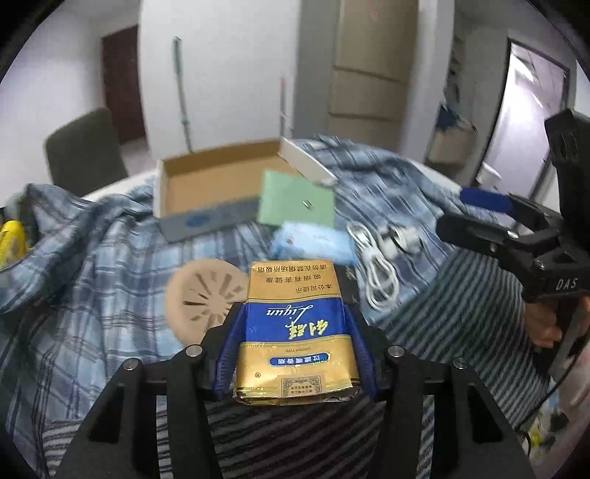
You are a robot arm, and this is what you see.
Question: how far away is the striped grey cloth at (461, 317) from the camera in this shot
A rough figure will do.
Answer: about 16 centimeters

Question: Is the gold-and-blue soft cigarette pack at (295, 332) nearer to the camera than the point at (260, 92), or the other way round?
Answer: the gold-and-blue soft cigarette pack at (295, 332)

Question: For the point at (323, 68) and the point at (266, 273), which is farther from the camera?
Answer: the point at (323, 68)

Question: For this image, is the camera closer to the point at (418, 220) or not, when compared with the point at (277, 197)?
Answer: no

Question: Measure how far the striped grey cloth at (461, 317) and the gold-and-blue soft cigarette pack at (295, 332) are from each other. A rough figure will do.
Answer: about 16 centimeters

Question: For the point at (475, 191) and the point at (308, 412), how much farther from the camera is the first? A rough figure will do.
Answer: about 5 centimeters

